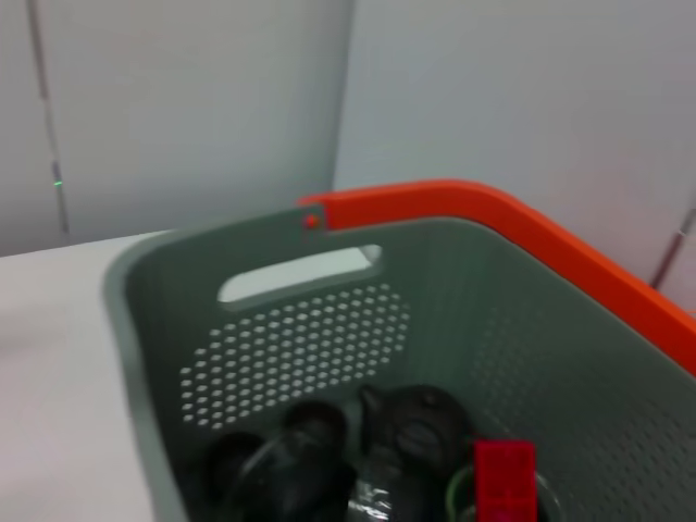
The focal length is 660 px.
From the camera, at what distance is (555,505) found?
441mm

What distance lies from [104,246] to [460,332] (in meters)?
0.370

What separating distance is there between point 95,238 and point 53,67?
0.186 meters

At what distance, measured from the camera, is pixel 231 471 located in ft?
1.376

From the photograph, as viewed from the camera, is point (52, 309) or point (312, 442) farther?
point (52, 309)

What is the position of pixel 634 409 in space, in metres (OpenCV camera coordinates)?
(0.158, 0.081, 0.375)

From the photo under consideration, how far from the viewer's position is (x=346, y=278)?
1.457 ft

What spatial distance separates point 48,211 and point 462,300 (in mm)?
429

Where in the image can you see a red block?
[505, 476]

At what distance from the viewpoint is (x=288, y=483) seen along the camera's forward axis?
1.234 feet

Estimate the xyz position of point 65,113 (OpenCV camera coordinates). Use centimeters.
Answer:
(-26.0, -13.7, 59.9)

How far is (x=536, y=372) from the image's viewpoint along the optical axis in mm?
431

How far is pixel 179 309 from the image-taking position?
370 millimetres

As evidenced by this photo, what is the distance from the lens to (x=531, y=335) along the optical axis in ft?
1.405

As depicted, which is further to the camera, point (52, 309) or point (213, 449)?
point (52, 309)

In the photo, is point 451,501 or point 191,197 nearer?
point 451,501

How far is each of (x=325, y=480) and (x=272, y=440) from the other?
42mm

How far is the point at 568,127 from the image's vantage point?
428 mm
